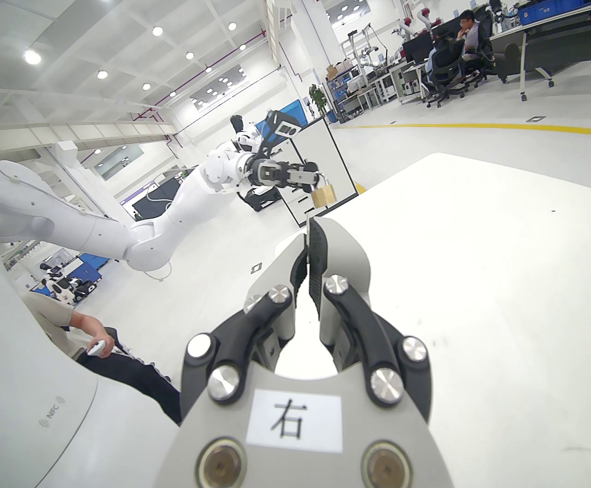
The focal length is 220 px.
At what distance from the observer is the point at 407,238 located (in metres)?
0.439

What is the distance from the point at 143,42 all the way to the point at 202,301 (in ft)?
15.298

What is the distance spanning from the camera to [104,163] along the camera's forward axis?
16.482 feet

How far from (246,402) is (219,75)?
7.206 m

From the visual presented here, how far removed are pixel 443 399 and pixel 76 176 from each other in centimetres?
554.9

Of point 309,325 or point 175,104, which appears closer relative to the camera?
point 309,325

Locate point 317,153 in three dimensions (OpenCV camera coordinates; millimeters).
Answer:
(169, -681, 1909)

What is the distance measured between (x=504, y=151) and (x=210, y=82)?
6459mm

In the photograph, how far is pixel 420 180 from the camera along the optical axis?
0.583m

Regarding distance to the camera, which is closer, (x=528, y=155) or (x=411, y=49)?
(x=528, y=155)

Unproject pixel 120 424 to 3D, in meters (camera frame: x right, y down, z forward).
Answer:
(-0.266, 0.287, 0.292)

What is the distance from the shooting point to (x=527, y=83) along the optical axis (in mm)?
2354

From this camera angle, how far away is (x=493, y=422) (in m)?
0.180

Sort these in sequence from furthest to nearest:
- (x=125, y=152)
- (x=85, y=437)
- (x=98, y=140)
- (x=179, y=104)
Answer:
(x=179, y=104), (x=125, y=152), (x=98, y=140), (x=85, y=437)

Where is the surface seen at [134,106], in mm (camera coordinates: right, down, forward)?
(-3888, -2978, 4932)

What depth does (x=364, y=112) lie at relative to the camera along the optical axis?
18.713 feet

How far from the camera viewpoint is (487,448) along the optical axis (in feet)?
0.551

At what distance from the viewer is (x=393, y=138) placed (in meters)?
3.349

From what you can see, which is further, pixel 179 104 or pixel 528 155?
pixel 179 104

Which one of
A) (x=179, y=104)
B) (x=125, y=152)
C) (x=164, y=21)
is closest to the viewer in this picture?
(x=164, y=21)

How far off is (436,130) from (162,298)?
4.107 m

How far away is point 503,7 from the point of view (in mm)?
2366

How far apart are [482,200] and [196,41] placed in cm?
627.1
